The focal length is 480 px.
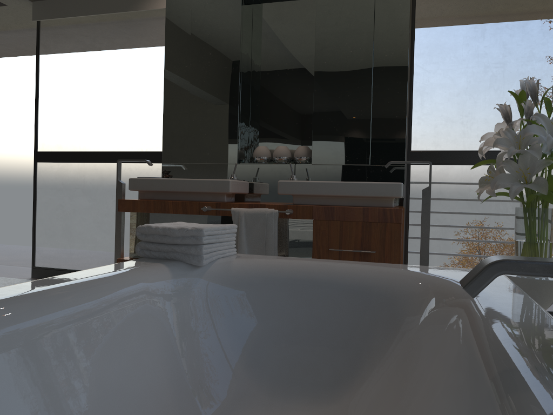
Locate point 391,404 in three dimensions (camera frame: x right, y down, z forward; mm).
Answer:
(341, 596, 1415)

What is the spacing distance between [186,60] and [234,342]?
8.15 feet

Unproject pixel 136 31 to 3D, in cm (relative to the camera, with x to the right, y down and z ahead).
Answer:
(-268, -328, 918)

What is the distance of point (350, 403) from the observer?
5.05 ft

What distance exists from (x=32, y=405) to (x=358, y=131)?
2.59 metres

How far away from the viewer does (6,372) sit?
995 millimetres

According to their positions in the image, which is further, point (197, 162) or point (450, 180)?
point (450, 180)

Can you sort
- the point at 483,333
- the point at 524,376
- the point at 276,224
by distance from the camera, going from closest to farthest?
the point at 524,376
the point at 483,333
the point at 276,224

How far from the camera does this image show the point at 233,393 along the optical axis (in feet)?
5.27

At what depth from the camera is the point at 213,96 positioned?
3499mm

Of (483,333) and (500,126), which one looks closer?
(483,333)

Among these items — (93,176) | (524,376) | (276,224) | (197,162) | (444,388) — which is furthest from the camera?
(93,176)

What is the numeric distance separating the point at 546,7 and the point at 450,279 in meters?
8.42

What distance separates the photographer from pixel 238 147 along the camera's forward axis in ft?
11.4

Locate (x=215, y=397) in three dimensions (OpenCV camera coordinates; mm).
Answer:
(-198, 637, 1564)

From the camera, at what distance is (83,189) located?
6.33 meters

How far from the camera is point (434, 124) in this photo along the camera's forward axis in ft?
17.8

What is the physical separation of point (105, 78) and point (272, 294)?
218 inches

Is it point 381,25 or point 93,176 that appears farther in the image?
point 93,176

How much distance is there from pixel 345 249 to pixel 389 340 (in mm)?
1198

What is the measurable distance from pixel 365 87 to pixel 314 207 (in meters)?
0.95

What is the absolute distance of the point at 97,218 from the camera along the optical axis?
249 inches

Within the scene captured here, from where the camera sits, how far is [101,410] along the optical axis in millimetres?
1188
